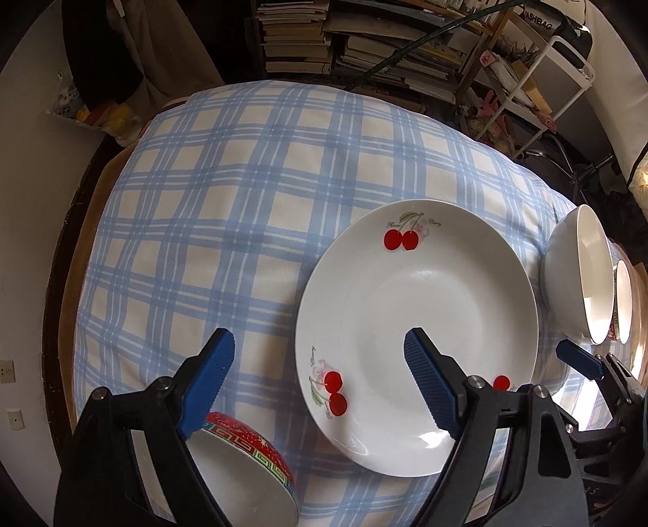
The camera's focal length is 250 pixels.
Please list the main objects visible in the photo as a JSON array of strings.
["plate", "bowls", "tablecloth", "table", "gripper arms", "stacks of books or papers", "white metal rack"]
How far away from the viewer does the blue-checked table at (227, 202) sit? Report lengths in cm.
17.5
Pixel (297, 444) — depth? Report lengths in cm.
13.7
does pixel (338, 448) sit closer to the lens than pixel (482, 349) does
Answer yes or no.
Yes
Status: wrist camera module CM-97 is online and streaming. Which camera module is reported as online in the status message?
The module reported as online is CM-97.
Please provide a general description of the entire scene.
A table covered with a blue and white checked cloth holds a white plate decorated with red cherries, along with several bowls. Black gripper arms with blue pads extend into the view from the lower edge. Stacks of books or papers and a white metal rack are visible in the background.
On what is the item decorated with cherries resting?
On a checked tablecloth
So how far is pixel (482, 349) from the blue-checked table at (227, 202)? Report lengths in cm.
22.9
